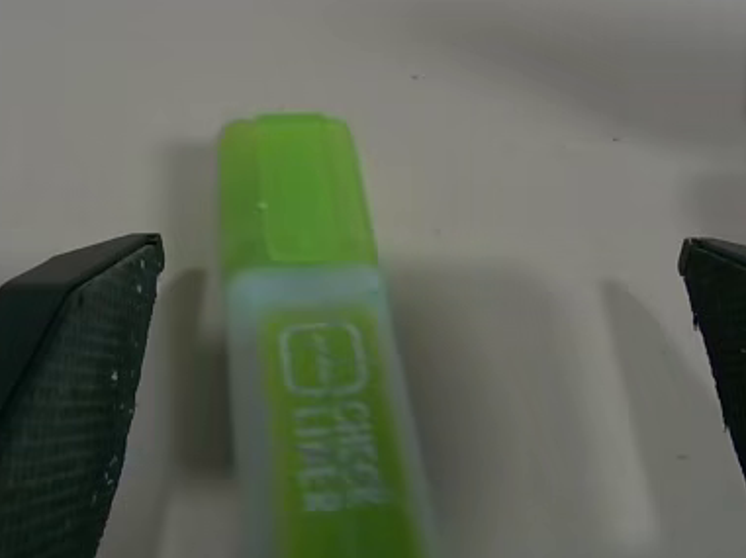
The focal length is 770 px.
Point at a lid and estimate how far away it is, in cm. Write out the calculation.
Position in the image: (288, 167)
Opposite edges: (220, 197), (361, 186)
Size in the image = sqrt((361 - 220)**2 + (197 - 186)**2) = 141 px
True size ~ 2.0 cm
Distance = focal length * true size / size in the image = 770 * 2.0 / 141 = 10.9 cm
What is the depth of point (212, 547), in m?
0.10
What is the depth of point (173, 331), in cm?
11.4
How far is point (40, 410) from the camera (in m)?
0.07
